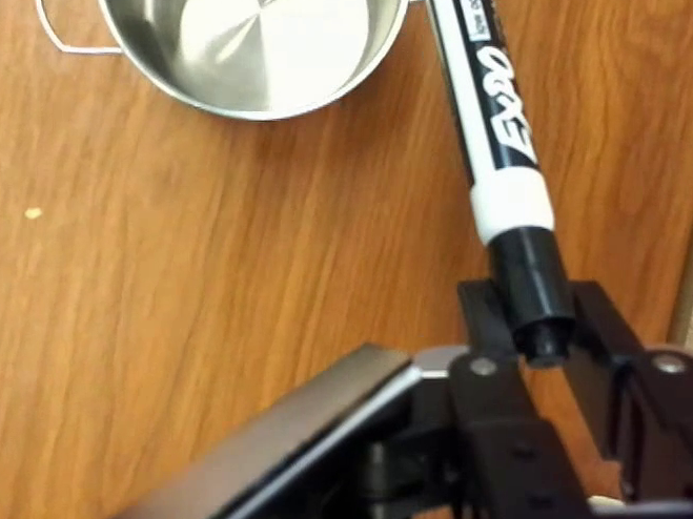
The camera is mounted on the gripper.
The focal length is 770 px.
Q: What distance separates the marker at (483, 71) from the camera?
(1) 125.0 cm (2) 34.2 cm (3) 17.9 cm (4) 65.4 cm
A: (3) 17.9 cm
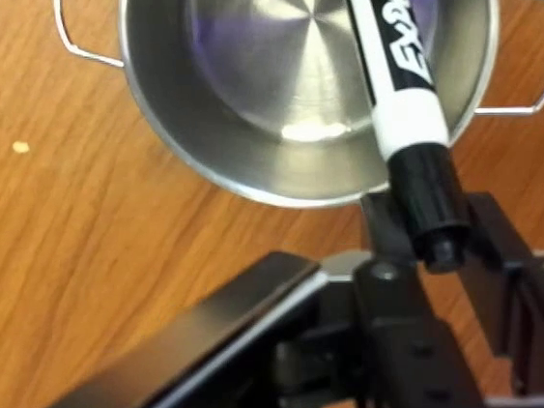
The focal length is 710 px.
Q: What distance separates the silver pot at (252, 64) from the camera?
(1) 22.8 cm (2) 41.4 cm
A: (1) 22.8 cm
